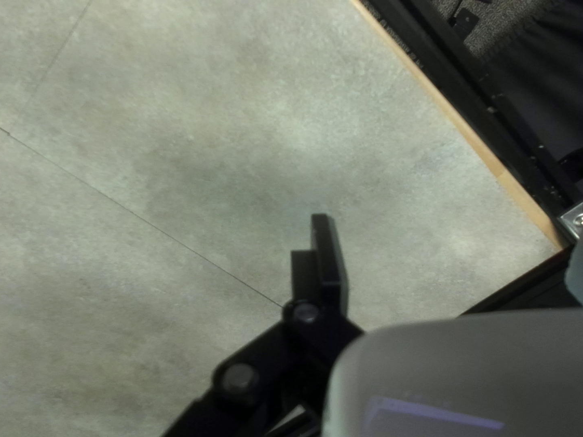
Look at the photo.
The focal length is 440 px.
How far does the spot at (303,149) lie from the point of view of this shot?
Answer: 24.0 cm
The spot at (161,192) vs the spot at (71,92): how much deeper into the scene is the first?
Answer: 3.4 cm
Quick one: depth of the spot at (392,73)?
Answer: 21.7 cm
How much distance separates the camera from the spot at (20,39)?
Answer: 20.6 cm
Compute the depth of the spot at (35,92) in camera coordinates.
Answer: 22.0 cm
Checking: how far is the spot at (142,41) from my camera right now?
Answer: 20.7 cm
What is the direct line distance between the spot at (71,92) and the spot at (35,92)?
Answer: 1.8 cm
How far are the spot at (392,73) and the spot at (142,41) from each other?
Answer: 12.2 cm
